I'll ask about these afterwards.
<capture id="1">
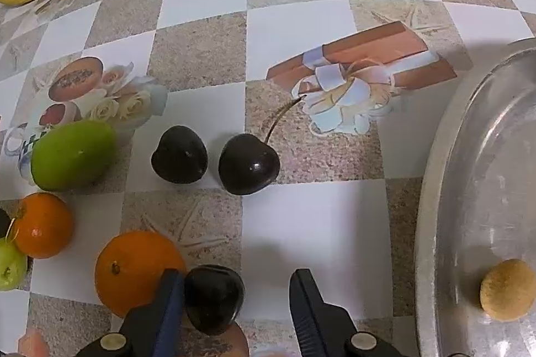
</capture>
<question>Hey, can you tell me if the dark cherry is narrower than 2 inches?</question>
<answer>yes</answer>
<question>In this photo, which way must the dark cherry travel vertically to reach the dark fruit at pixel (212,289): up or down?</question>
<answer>down</answer>
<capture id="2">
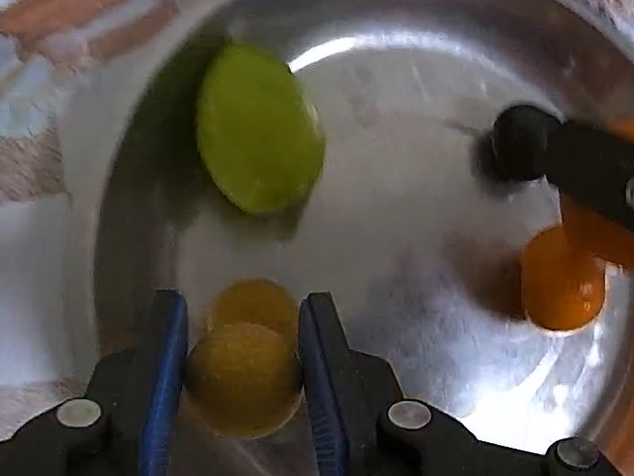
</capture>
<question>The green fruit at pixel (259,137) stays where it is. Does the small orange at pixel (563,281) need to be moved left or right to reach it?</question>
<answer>left</answer>
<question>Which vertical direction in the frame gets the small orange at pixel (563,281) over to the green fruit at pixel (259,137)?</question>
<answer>up</answer>
